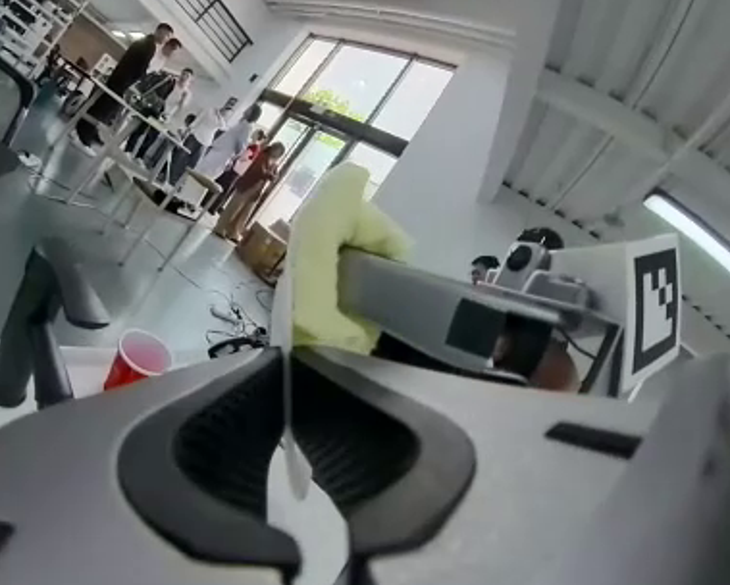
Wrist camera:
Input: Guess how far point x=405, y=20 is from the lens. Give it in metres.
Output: 3.53 m
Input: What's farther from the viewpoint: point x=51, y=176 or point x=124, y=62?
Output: point x=124, y=62
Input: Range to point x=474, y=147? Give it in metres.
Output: 3.52 m
